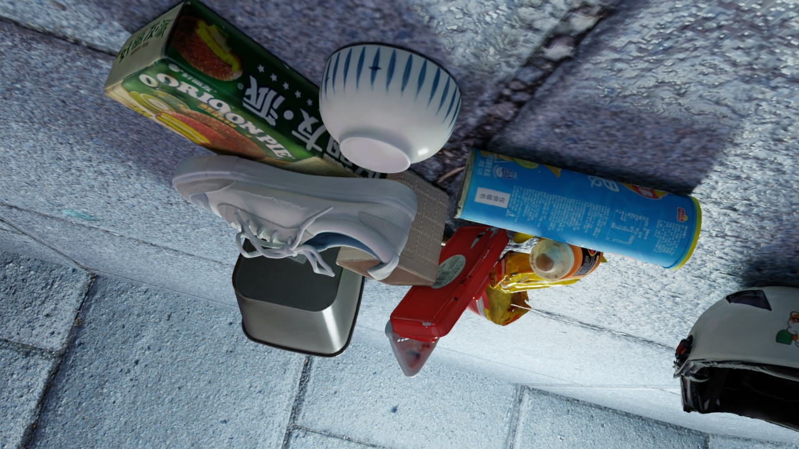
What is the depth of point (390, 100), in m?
0.43
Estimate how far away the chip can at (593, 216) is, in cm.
53.6
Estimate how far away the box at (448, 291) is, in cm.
70.0
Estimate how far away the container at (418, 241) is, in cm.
65.3
